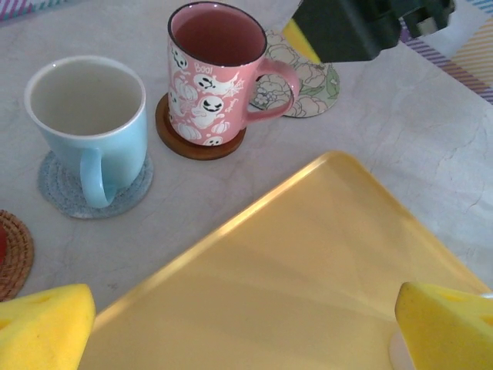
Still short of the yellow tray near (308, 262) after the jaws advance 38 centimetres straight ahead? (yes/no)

No.

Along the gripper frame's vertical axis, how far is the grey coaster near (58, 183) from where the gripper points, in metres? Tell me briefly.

Move the gripper 0.054 metres down.

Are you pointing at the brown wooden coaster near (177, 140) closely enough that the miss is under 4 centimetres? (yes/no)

No.

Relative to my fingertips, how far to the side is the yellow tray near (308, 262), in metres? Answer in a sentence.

The left/right displacement of the yellow tray near (308, 262) relative to the tool tip is 0.068 metres to the right.

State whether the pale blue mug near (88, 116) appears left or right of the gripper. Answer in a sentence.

In the photo, the pale blue mug near (88, 116) is found to the left of the gripper.

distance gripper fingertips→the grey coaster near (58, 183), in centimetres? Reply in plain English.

Straight-line range from the fingertips to the grey coaster near (58, 183): 27.2 centimetres.

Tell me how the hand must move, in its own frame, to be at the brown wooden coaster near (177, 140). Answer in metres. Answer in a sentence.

It's 0.072 metres to the left, 0.030 metres down and 0.258 metres forward in the gripper's frame.

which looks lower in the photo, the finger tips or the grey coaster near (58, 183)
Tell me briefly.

In the photo, the finger tips appear lower than the grey coaster near (58, 183).

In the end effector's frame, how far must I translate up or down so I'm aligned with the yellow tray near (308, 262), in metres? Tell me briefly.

Shift 0.134 metres down.

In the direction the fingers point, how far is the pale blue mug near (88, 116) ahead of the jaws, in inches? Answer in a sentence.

The approach-axis offset between the TCP and the pale blue mug near (88, 116) is 8.2 inches.

